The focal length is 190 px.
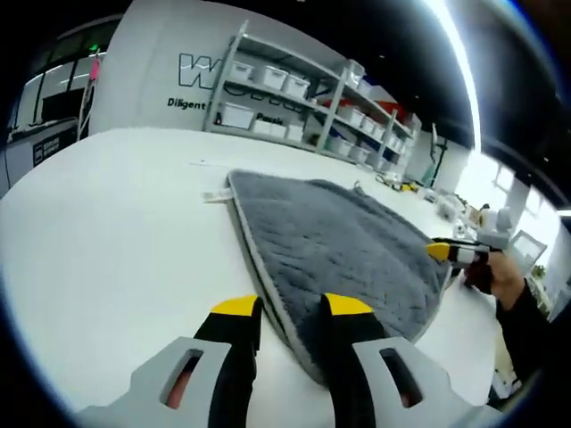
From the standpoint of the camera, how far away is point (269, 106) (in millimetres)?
2349

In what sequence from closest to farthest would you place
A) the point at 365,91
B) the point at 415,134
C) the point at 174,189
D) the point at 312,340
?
the point at 312,340, the point at 174,189, the point at 365,91, the point at 415,134

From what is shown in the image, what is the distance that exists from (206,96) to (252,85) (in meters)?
0.725

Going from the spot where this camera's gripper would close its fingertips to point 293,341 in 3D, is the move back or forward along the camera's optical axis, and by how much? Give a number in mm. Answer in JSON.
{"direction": "back", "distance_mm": 30}

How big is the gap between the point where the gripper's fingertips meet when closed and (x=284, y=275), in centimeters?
1.2

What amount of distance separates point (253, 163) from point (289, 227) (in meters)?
0.312

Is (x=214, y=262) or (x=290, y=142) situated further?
(x=290, y=142)

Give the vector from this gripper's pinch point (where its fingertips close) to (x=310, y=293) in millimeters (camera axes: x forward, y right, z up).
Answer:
(2, 18, -7)

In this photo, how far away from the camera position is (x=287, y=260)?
0.151 meters

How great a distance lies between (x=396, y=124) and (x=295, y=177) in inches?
148.00

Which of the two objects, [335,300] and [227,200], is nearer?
[335,300]

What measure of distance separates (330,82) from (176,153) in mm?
2746

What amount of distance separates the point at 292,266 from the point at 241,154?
0.453 meters

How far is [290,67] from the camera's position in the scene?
6.699 feet

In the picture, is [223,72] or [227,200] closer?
[227,200]

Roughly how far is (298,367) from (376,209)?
33.4cm

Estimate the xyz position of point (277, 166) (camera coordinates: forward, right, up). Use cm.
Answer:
(51.3, -3.0, 13.2)

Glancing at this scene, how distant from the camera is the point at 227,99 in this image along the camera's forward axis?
203.2cm

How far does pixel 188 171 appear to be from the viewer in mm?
295

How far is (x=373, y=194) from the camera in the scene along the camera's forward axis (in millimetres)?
586

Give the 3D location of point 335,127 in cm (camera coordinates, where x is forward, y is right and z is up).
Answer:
(290.1, 79.8, 146.9)

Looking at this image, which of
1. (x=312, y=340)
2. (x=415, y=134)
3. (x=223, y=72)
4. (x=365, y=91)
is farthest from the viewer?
(x=415, y=134)

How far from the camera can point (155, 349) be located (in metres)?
0.062

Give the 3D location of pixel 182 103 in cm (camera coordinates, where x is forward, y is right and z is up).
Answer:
(180.7, -133.7, 138.3)

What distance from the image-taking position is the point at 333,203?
304 millimetres

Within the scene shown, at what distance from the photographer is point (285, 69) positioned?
2062 mm

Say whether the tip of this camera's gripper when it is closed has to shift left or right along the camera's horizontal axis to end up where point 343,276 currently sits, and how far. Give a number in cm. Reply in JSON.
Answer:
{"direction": "right", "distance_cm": 4.9}
